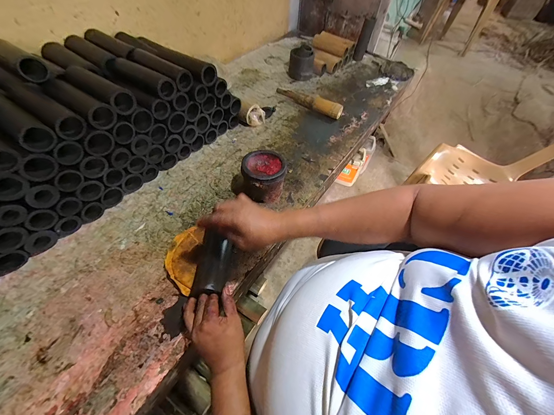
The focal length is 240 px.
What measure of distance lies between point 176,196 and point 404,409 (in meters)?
0.611

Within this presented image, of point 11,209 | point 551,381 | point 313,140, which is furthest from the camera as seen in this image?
point 313,140

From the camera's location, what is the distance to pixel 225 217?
40.4 cm

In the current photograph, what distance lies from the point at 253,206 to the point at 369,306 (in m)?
0.243

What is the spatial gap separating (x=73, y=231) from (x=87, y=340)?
0.262m

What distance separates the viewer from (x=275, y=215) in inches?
16.65

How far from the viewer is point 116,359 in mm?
409

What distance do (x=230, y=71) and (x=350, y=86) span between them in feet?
1.798

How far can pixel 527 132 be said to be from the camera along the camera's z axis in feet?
4.892

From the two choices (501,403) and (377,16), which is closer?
(501,403)

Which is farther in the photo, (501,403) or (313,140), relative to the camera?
(313,140)

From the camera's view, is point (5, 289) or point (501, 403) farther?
point (5, 289)

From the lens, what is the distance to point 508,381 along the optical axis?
0.542ft

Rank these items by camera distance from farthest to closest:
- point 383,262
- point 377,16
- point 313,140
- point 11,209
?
point 377,16 → point 313,140 → point 11,209 → point 383,262

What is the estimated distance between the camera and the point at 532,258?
194 mm

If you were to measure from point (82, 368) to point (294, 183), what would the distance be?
1.905ft

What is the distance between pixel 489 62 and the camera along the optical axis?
6.506 ft

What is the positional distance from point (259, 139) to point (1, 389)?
2.538 feet

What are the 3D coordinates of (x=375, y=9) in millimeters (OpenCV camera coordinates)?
(470, -951, 1152)

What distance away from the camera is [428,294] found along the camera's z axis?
0.819 ft

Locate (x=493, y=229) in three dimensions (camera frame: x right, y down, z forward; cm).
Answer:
(22.0, 2.2, 24.4)

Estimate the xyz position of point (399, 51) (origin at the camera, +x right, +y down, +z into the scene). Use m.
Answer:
(0.922, -1.168, 1.806)

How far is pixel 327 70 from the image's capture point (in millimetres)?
1138
